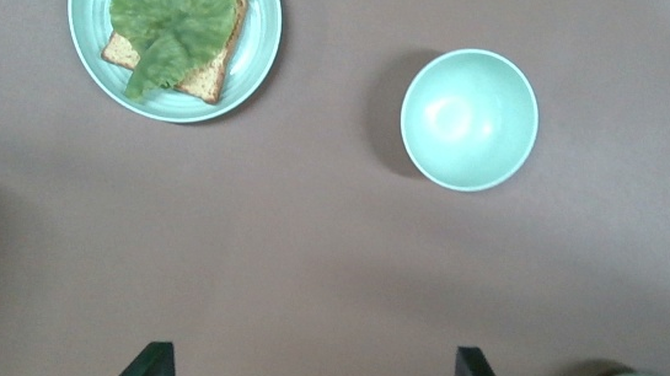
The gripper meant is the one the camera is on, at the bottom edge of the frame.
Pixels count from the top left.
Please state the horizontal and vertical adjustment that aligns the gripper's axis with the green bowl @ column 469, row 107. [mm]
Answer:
139mm to the right; 121mm up.
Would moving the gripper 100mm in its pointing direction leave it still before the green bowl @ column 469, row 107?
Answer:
Yep.
